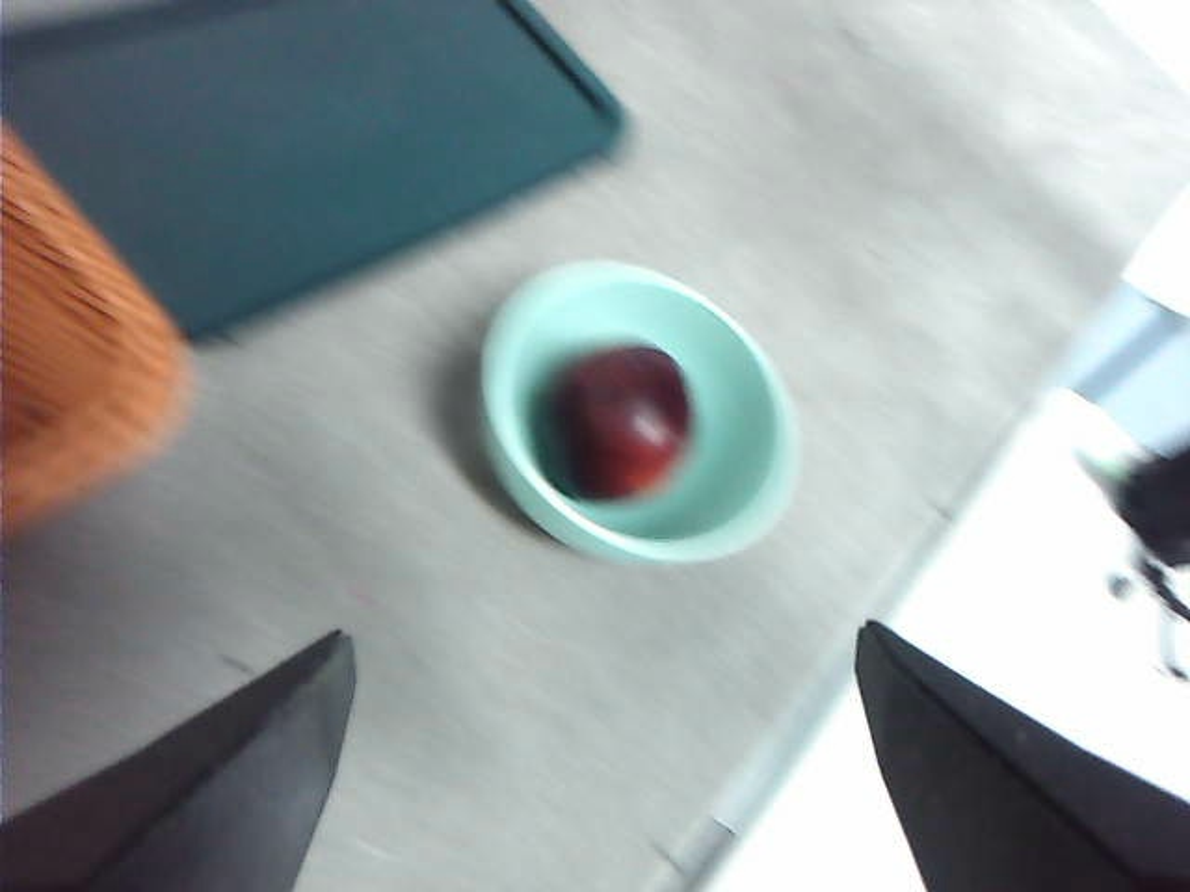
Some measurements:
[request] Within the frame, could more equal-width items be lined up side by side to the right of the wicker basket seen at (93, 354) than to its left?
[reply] yes
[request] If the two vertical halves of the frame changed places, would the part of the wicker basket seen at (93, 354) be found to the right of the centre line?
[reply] yes
